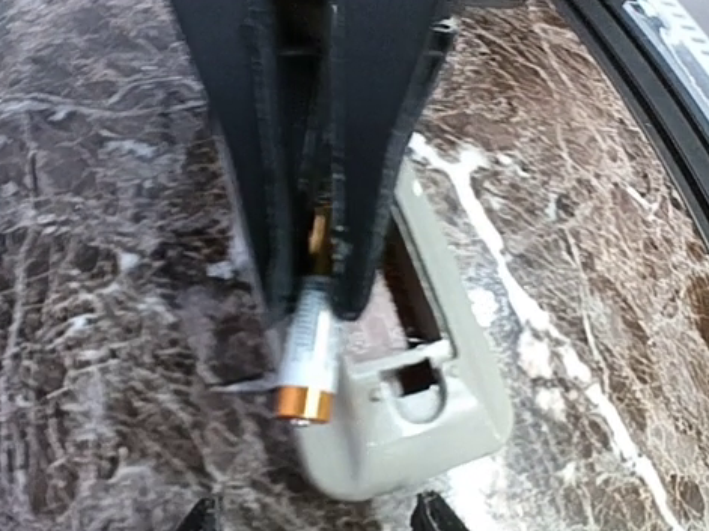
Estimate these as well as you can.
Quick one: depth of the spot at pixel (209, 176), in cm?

Roughly 14.1 cm.

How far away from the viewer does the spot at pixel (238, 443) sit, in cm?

Approximately 11.2 cm.

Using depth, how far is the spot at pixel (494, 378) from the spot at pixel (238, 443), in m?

It comes to 0.059 m.

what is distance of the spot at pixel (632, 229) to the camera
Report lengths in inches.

Somewhere near 6.5 in.

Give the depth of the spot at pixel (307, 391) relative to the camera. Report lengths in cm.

Its depth is about 9.0 cm.

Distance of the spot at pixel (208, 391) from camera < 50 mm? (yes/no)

No.

